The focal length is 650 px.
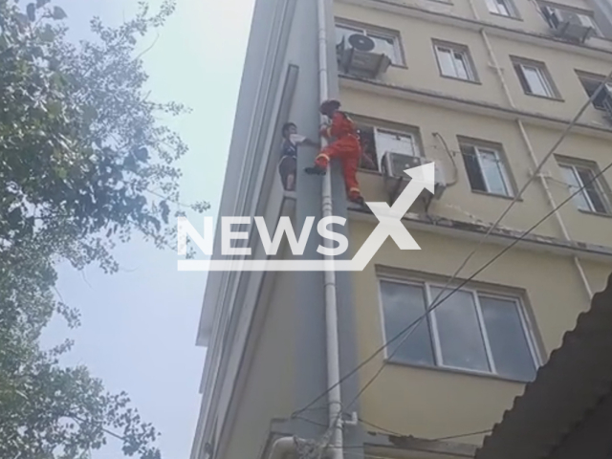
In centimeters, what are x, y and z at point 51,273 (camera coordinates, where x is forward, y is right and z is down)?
(839, -331, 56)

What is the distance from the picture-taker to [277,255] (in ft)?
27.9

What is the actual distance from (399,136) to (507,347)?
3.60m

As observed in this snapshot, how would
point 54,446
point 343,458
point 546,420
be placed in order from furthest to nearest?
point 54,446, point 343,458, point 546,420

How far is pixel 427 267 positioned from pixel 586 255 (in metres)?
2.18

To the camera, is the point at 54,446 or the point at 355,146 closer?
the point at 355,146

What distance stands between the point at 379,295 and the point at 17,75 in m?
4.10

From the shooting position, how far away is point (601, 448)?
11.3ft

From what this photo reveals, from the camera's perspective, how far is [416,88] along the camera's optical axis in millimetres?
9922

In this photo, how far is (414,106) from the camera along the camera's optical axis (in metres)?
9.64

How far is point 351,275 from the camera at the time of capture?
6.77 metres

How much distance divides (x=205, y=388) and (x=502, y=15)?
1269cm

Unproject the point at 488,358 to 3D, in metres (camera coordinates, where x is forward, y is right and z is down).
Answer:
(6.70, 1.89, 1.33)

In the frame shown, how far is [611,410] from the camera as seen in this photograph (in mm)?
3473

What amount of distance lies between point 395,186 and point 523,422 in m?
4.46

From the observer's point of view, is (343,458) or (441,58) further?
(441,58)

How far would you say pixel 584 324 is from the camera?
11.3 ft

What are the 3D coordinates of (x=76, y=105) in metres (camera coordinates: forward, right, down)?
(6.88, -2.44, -1.32)

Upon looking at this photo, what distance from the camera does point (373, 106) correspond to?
943 centimetres

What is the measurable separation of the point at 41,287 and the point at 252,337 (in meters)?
3.12

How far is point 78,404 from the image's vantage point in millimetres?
9922

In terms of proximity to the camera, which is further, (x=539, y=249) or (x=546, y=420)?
(x=539, y=249)

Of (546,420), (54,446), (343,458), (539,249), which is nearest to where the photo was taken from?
(546,420)
